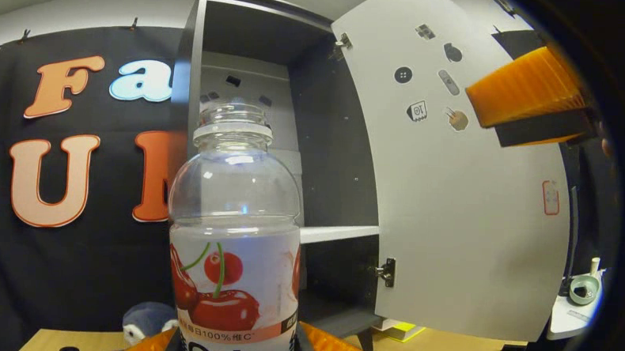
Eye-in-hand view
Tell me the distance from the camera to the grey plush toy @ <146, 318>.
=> 0.261m
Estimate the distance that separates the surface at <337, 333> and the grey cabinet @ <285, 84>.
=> 0.823m
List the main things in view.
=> Bottle, open cabinet, stickers, large letters, black backdrop, plush toy, orange gripper parts
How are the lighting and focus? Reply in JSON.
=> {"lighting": "bright indoor light, darker inside the cabinet", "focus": "slightly soft"}
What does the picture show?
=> A clear plastic bottle with cherries on its label is held in front of an open cabinet, with large letters on a black backdrop to the left.
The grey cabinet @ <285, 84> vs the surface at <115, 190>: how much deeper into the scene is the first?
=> 0.281m
